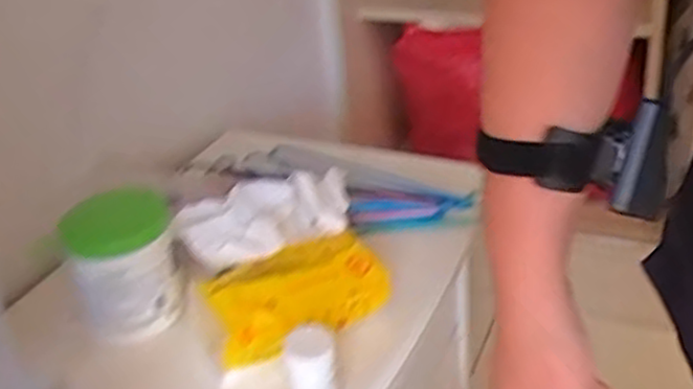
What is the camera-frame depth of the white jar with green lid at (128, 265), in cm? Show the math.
Opposite edges: (104, 191), (151, 336)
True span across the view ≈ 13.6 cm
Span in the image = √((151 - 104)² + (336 - 191)²) = 152 px
Focal length ≈ 770 px
Depth = focal length · true span / span in the image = 770 · 13.6 / 152 = 68.9 cm
